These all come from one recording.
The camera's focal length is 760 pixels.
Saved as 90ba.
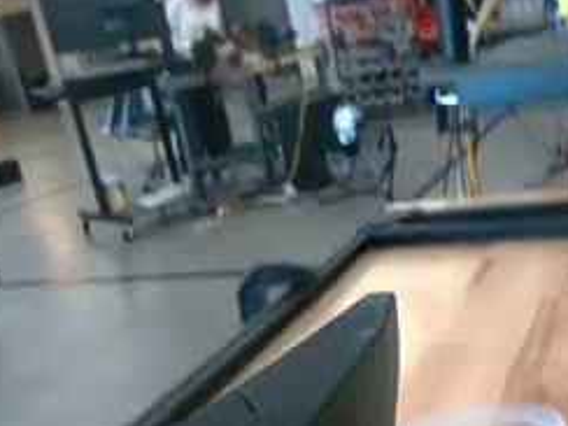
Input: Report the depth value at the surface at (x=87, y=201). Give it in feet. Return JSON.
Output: {"answer_ft": 13.6}
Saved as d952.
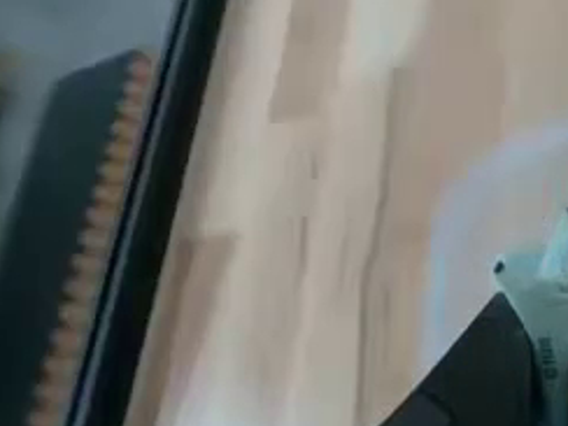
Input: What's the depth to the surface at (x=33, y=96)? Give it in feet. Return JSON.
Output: {"answer_ft": 8.6}
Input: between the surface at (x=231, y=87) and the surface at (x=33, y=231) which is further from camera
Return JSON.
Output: {"answer": "surface at (x=33, y=231)"}
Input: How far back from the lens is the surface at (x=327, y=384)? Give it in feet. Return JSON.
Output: {"answer_ft": 1.0}
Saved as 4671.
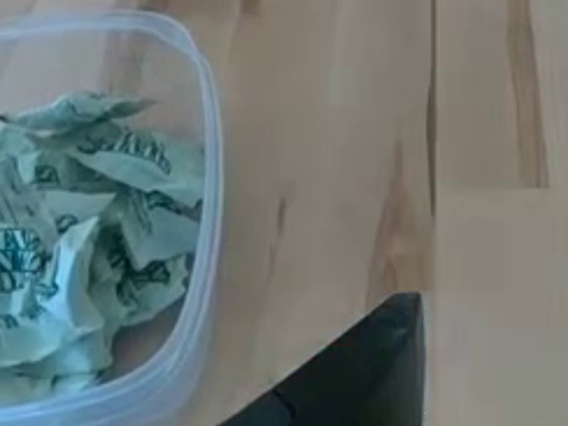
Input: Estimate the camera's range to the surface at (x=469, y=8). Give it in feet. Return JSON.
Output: {"answer_ft": 1.1}
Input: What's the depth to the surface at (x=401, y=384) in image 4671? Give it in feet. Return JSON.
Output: {"answer_ft": 0.3}
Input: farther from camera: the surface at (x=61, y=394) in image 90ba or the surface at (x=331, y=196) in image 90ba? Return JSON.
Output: {"answer": "surface at (x=331, y=196) in image 90ba"}
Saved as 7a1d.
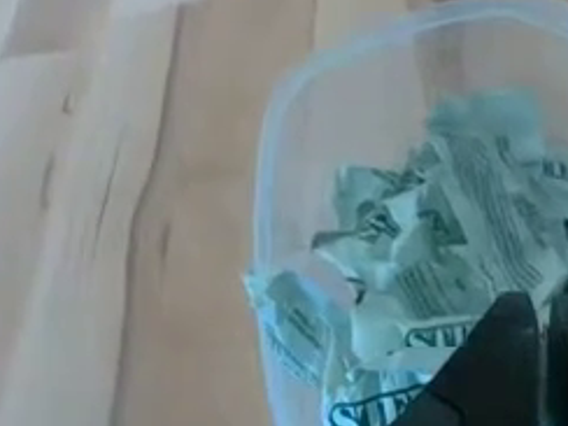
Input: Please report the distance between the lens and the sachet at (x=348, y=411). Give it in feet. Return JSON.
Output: {"answer_ft": 0.5}
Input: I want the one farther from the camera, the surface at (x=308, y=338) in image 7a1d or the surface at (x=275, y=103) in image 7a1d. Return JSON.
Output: {"answer": "surface at (x=275, y=103) in image 7a1d"}
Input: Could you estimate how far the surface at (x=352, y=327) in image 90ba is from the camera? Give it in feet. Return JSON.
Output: {"answer_ft": 0.3}
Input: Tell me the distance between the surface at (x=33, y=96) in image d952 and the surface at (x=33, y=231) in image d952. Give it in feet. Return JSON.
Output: {"answer_ft": 1.8}
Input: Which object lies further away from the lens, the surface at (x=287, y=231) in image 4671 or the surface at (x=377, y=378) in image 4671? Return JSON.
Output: {"answer": "surface at (x=287, y=231) in image 4671"}
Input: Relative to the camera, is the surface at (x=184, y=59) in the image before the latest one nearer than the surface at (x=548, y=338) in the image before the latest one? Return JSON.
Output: {"answer": false}
